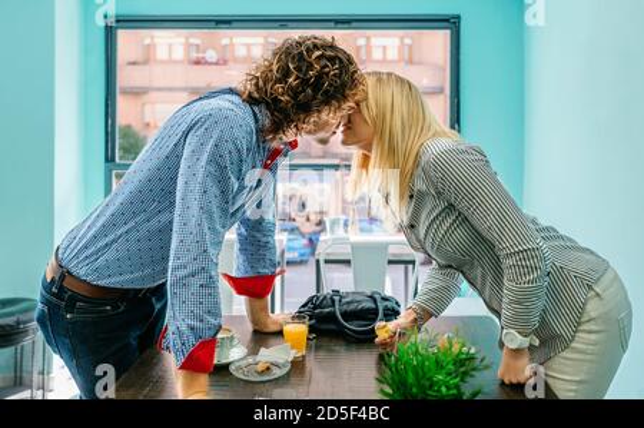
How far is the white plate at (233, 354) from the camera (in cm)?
111.3
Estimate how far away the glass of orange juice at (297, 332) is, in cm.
116.5
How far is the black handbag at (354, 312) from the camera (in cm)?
129.0
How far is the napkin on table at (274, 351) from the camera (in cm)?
108.5
